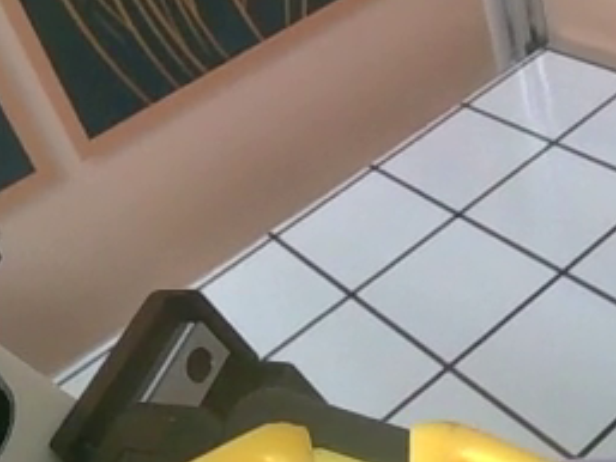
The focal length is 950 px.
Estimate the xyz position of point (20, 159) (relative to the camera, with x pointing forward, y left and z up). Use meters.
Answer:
(0.667, 0.200, 0.051)

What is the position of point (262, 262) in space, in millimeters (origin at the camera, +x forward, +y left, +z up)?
(707, 33, -22)

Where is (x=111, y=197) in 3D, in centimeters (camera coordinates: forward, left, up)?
(71.4, 14.6, 2.6)

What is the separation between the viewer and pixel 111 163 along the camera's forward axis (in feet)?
2.314

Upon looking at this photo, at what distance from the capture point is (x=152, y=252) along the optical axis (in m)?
0.748

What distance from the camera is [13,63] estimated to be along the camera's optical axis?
2.098ft

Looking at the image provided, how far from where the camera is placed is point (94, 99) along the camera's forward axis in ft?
2.233

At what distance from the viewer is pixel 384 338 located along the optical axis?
24.01 inches

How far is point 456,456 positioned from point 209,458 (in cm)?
2.2

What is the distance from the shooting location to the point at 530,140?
72.3 centimetres

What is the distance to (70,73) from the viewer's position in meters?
0.664

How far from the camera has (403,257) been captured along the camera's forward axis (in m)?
0.662

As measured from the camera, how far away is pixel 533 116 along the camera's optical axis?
743 millimetres

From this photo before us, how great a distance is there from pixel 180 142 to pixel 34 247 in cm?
13.2

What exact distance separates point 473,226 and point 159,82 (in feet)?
0.832

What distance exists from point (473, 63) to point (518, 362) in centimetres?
38.6

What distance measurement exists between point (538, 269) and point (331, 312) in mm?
139
